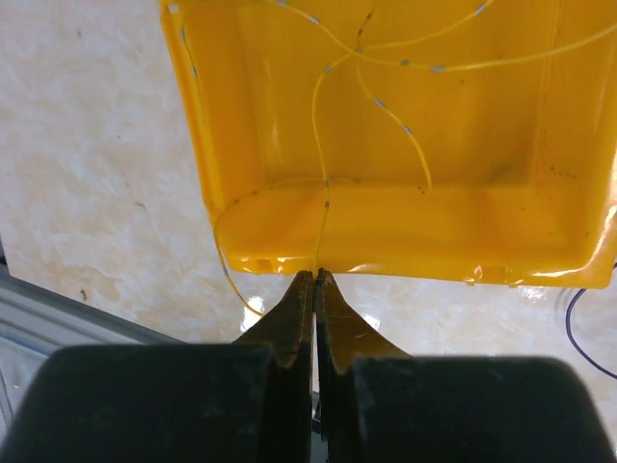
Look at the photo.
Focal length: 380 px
Looking at the point at (183, 93) and the point at (465, 317), what sits nearer the lens is the point at (183, 93).
The camera depth at the point at (564, 193) is 5 inches.
From the look of it, the point at (431, 341) is 10 inches from the camera.
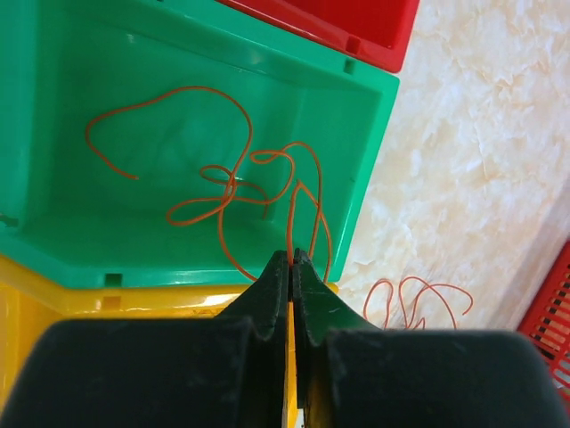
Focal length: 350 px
Looking at the point at (292, 102) and the point at (516, 307), what sits nearer the lens is the point at (292, 102).
The camera depth at the point at (396, 56) is 7 inches.
From the look of it, the point at (85, 183) is 8 inches from the camera.
